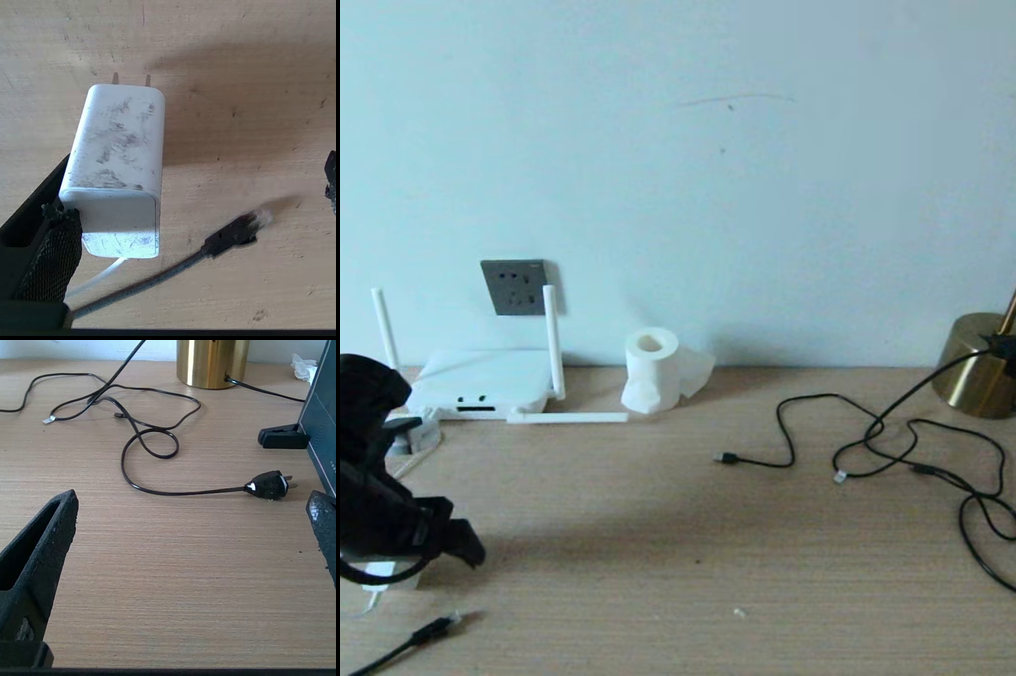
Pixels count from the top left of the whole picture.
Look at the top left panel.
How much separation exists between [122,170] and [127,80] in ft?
0.24

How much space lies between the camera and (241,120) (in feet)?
0.52

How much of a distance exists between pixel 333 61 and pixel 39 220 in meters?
0.15

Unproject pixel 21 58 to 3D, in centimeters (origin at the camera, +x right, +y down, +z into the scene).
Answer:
(-6.6, -4.9, 14.1)

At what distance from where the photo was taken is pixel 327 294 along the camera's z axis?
217 millimetres

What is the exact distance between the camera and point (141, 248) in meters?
0.11

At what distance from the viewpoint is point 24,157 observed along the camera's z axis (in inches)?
6.40

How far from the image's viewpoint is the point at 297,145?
16.5 centimetres

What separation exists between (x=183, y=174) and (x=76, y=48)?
3.23 inches

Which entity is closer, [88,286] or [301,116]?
[301,116]

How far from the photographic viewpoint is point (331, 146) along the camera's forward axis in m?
0.17

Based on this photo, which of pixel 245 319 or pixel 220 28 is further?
pixel 245 319

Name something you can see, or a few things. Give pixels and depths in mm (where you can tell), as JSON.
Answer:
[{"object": "adapter", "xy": [116, 168], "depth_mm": 88}, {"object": "ethernet cable", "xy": [232, 230]}]

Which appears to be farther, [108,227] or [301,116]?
[301,116]

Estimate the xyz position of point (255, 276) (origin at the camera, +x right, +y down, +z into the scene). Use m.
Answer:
(0.061, 0.075, 0.207)

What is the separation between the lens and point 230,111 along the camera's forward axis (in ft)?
0.51

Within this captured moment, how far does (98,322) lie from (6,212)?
10.5cm

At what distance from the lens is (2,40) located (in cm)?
13.8
